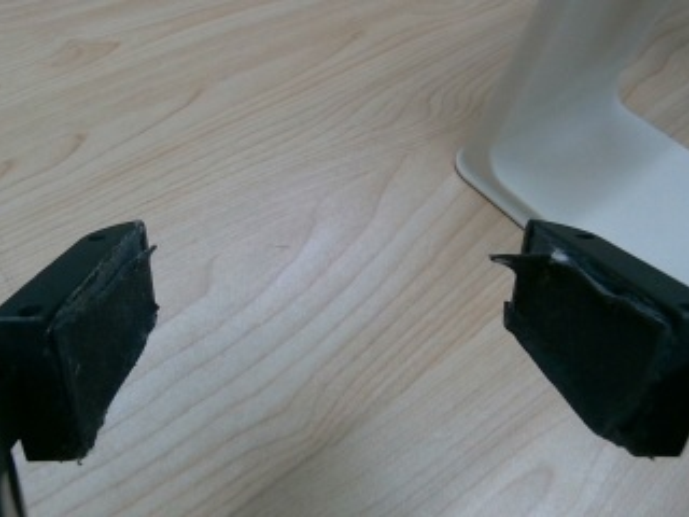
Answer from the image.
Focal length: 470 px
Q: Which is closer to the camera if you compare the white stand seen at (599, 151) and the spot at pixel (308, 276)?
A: The nearer to the camera, of the white stand seen at (599, 151) and the spot at pixel (308, 276), is the spot at pixel (308, 276).
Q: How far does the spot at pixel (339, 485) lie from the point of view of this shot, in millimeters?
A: Seen from the camera, the spot at pixel (339, 485) lies at a depth of 147 millimeters.
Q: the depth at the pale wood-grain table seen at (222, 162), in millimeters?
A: Measured from the camera, the pale wood-grain table seen at (222, 162) is 216 millimeters away.
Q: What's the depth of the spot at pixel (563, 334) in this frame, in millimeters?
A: Along the camera's viewing axis, the spot at pixel (563, 334) is 92 millimeters out.
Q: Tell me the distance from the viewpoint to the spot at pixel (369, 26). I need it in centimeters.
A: The spot at pixel (369, 26) lies at roughly 29.7 centimeters from the camera.
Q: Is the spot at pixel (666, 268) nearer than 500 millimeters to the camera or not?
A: Yes.
